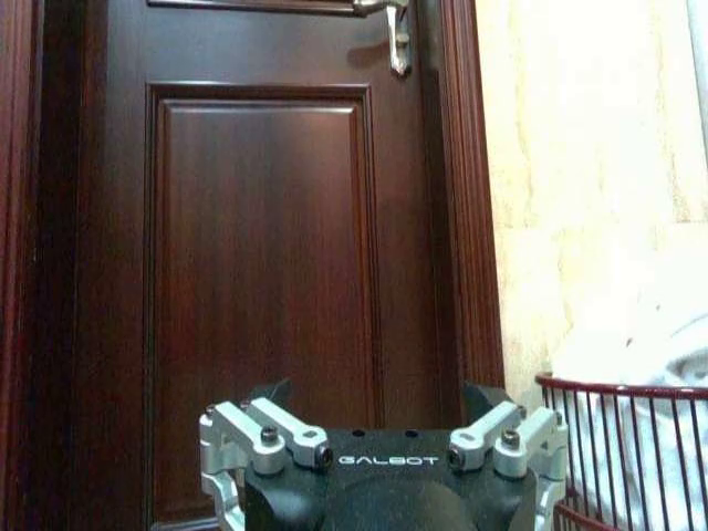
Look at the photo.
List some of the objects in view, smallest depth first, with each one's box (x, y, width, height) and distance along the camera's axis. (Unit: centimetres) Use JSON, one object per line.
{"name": "red wire basket", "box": [535, 373, 173, 158], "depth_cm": 43.9}
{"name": "dark brown wooden door", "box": [70, 0, 387, 530], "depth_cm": 70.2}

